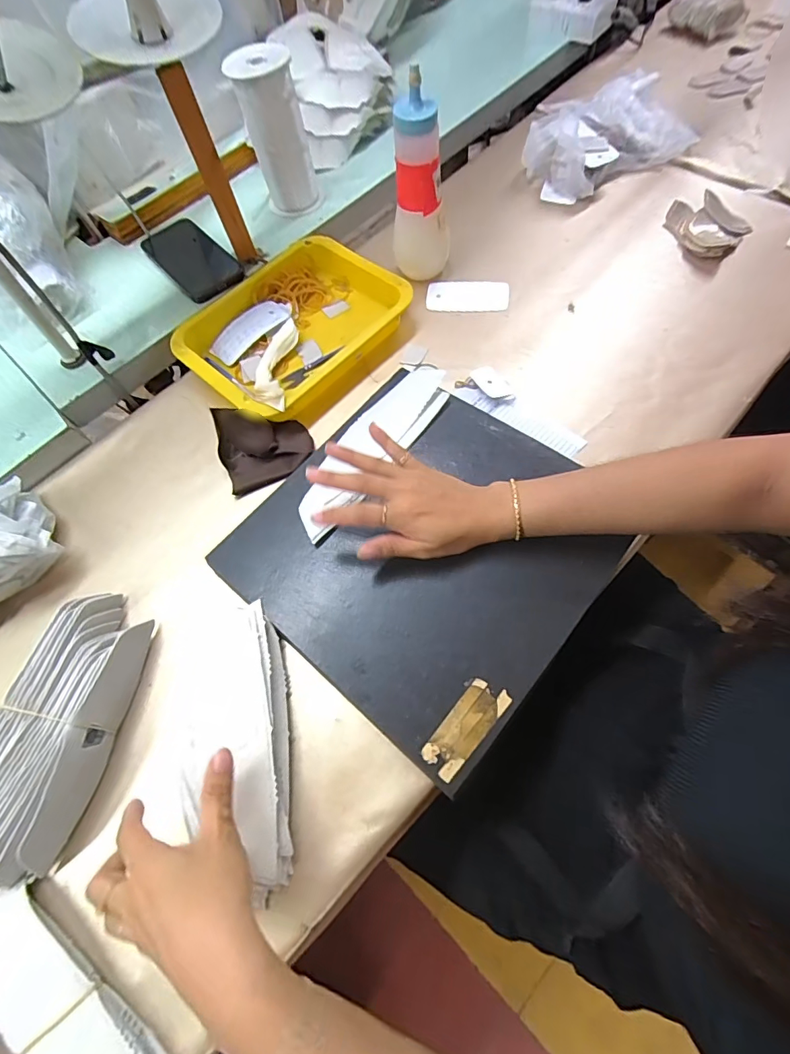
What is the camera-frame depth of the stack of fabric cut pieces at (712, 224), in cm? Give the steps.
Edge pixels: (677, 199), (730, 253)
True size across the line of sight: about 9.8 cm
Size in the image = sqrt((730 - 677)^2 + (253 - 199)^2) = 76 px
Focal length: about 460 px
Depth = focal length * true size / size in the image = 460 * 9.8 / 76 = 59.3 cm
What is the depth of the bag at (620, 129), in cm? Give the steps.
Edge pixels: (526, 176), (672, 111)
True size across the line of sight: about 23.1 cm
Size in the image = sqrt((672 - 526)^2 + (176 - 111)^2) = 160 px
Depth = focal length * true size / size in the image = 460 * 23.1 / 160 = 66.4 cm
